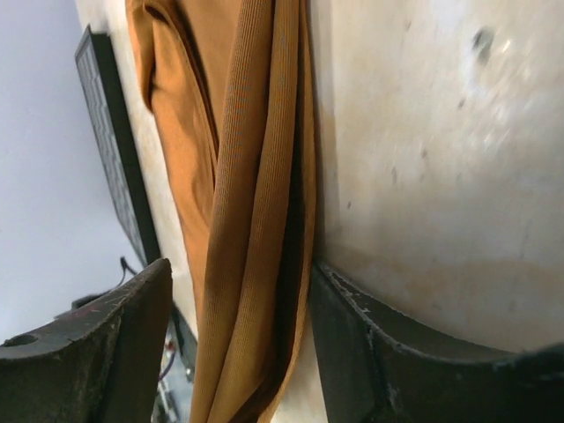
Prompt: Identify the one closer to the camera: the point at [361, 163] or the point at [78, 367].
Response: the point at [78, 367]

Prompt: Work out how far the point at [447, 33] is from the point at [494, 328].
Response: 65 millimeters

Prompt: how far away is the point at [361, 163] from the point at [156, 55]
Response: 141 millimeters

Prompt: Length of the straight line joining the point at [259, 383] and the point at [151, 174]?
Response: 316 millimeters

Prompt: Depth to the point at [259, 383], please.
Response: 157 millimeters

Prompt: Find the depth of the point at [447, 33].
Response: 81 millimeters

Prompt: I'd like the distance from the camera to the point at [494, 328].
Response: 90 millimeters

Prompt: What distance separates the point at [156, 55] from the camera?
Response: 197 millimeters

